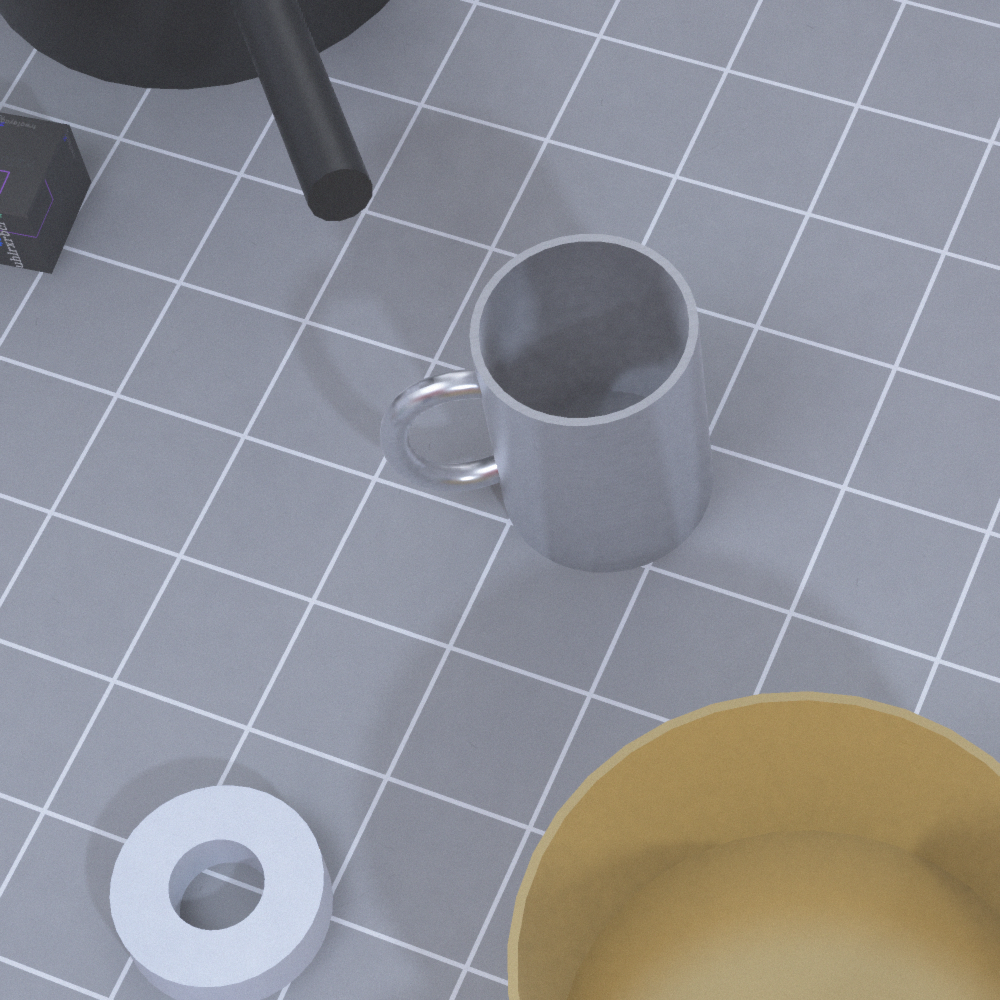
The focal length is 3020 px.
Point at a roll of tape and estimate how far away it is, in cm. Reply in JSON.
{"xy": [197, 847], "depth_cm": 99.7}
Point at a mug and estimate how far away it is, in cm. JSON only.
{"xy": [580, 362], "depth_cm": 106.7}
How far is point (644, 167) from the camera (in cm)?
113.7
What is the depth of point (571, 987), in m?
0.973
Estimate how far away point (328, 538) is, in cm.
107.1
